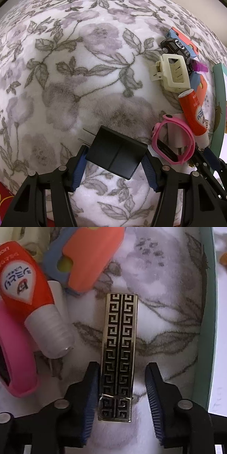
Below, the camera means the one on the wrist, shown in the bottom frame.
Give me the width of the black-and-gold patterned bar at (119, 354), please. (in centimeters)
1.9 cm
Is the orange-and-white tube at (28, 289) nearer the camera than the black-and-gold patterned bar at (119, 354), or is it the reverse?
the orange-and-white tube
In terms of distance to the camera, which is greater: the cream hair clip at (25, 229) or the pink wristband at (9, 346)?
the cream hair clip
